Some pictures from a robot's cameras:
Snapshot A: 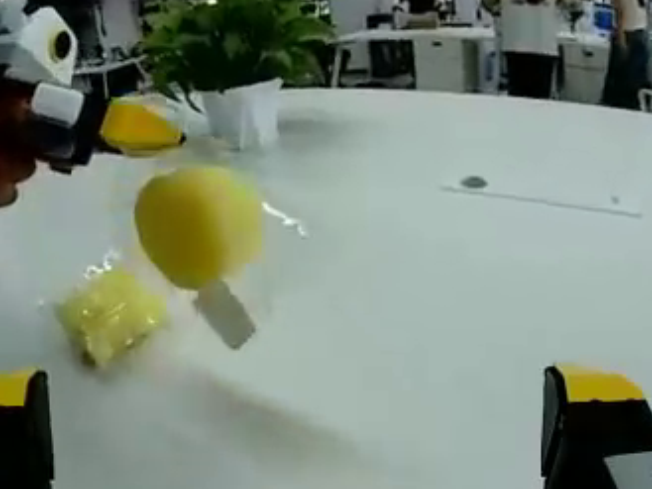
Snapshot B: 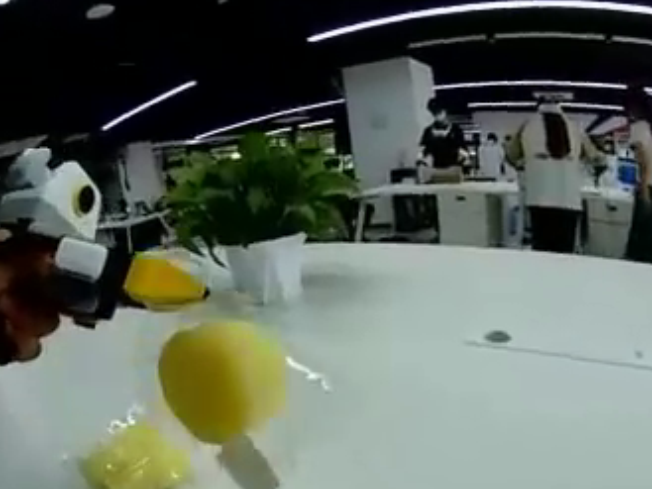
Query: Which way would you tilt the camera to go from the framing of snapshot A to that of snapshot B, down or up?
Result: Up.
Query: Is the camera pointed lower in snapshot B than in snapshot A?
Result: No.
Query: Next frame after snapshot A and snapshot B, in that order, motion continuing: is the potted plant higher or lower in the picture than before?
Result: Lower.
